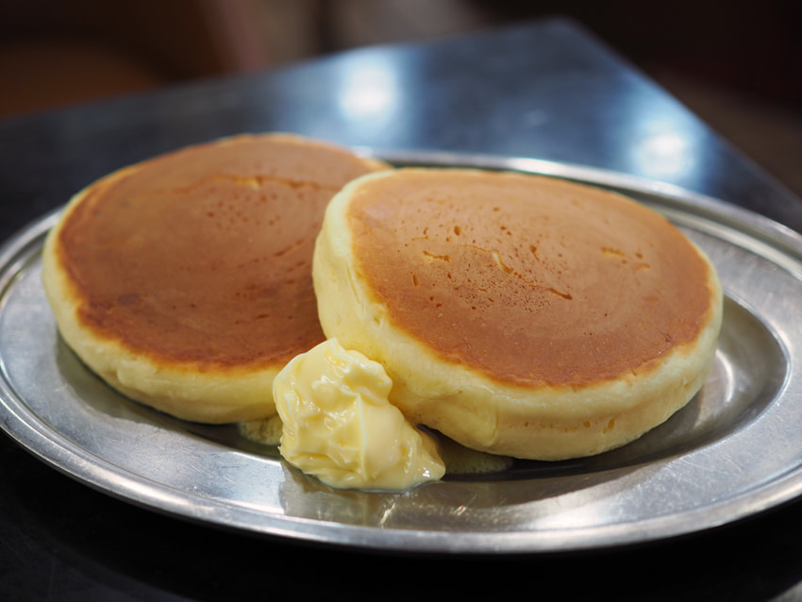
Question: I'm wondering how far the stack of pancakes at (388, 291) is from the butter at (350, 424).
Answer: 4.1 cm

Question: Determine the length of the stack of pancakes.
Answer: 20.4 cm

Question: Report the longest visible dimension of the pancake at (519, 307).
Answer: 12.0 cm

Question: How far off is the pancake at (519, 307) from whoever took this picture?
Answer: 33.9 cm

